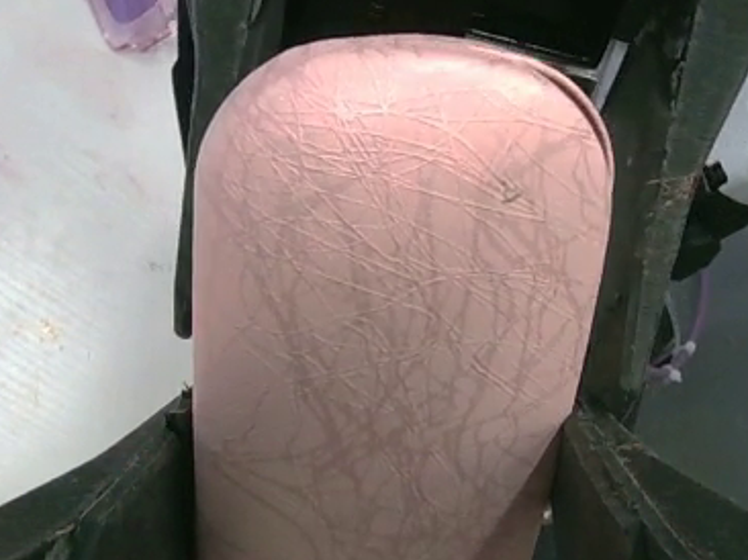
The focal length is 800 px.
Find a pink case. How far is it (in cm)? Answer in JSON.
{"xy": [403, 193], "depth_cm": 10.3}
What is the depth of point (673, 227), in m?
0.134
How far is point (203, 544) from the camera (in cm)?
12.6
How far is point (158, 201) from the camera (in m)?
0.414
